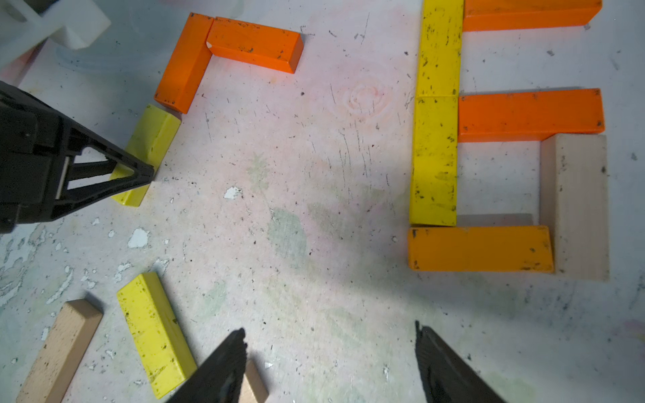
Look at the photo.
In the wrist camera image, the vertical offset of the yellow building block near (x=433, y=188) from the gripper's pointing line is 1.1 inches up.
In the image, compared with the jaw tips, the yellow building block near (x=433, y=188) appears higher.
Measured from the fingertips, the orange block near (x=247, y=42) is 9.2 inches away.
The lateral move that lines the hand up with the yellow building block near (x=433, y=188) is 3.0 inches right.
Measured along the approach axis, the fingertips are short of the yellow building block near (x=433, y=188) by 3.5 inches.
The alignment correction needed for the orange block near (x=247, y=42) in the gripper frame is 2.9 inches left and 4.8 inches up.
